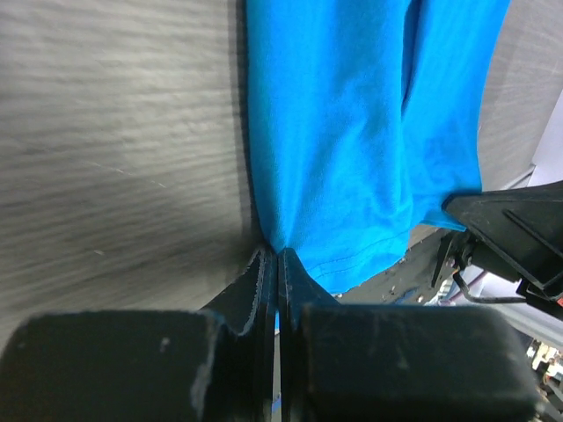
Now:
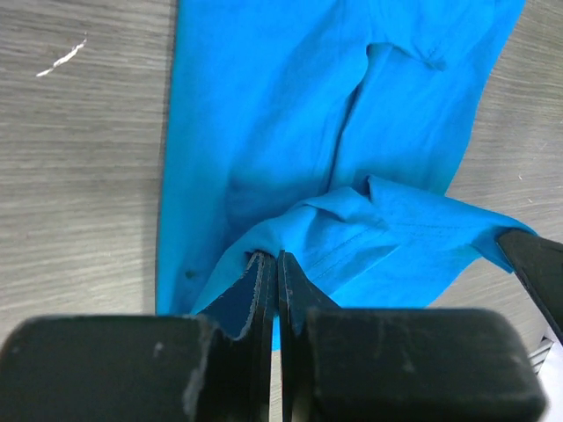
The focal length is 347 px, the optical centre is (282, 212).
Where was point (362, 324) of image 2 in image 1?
on the gripper
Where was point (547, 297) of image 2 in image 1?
moved
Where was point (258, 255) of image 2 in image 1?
on the gripper
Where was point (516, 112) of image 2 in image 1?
out of view
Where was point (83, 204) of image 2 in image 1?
out of view
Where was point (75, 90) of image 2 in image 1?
out of view
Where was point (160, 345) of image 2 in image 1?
on the gripper
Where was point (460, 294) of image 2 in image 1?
[544, 22]
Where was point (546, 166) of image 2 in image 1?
out of view
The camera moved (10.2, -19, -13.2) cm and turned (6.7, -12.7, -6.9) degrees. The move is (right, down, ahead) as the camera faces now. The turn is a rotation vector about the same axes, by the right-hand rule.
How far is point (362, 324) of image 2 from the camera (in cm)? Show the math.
Same point in image 1: it moves with the camera, so can't triangulate
Depth ≈ 3.4 cm
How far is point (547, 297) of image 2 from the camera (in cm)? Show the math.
Same point in image 1: it moved, so can't triangulate
Depth ≈ 20.3 cm
